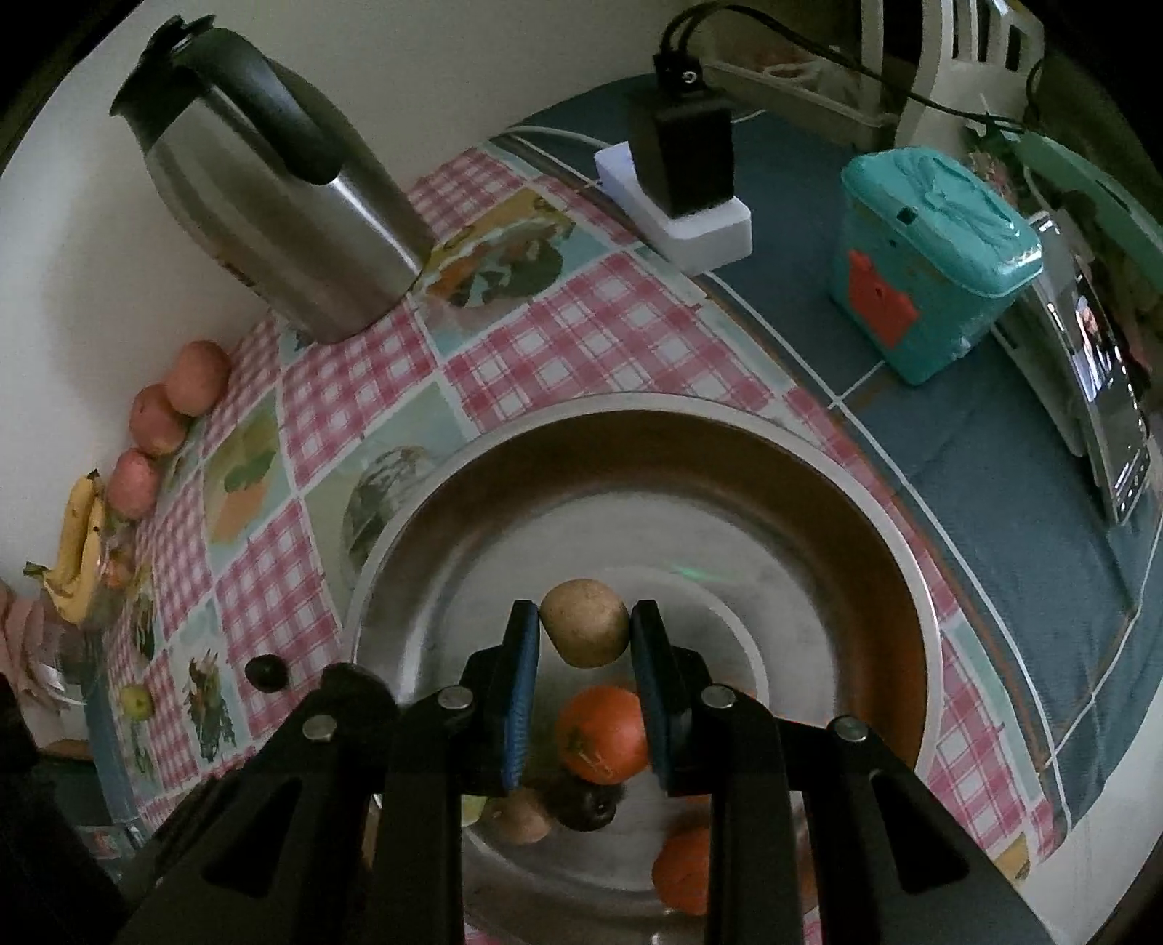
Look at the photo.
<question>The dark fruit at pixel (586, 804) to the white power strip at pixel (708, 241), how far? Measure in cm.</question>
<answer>They're about 25.3 cm apart.</answer>
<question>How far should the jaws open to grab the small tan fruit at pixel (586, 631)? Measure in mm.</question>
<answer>About 23 mm.</answer>
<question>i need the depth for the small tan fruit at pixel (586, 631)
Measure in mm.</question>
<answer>Around 115 mm.</answer>
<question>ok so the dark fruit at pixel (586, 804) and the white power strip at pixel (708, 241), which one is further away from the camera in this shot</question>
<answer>The white power strip is the more distant one.</answer>
